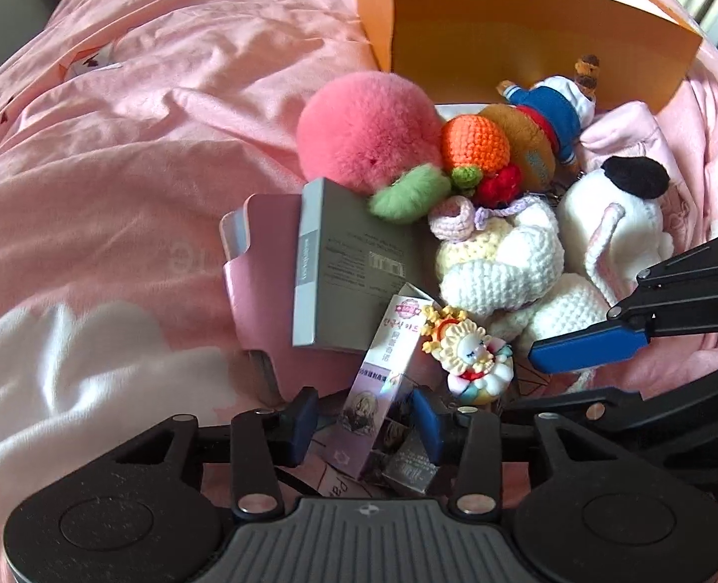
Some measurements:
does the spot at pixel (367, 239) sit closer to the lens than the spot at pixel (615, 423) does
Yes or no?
no

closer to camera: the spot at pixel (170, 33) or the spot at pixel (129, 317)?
the spot at pixel (129, 317)

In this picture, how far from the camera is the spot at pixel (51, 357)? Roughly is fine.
12 cm

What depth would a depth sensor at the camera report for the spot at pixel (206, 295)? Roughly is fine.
18 cm

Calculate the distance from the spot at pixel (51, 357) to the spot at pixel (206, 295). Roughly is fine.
9 cm

